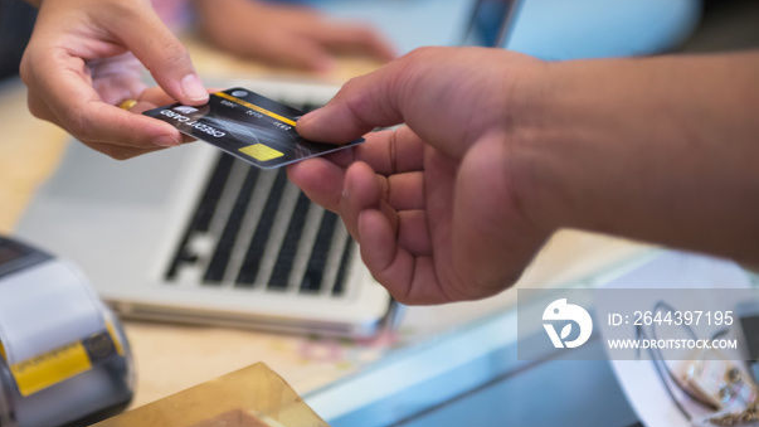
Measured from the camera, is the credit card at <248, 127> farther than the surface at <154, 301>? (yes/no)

no

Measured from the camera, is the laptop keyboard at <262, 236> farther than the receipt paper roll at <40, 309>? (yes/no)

yes

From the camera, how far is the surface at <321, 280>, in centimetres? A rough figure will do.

~66 cm

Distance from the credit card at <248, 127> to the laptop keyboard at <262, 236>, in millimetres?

~150 mm

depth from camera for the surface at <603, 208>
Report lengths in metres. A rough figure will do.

~0.47 m

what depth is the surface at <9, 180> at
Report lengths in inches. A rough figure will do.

~32 in

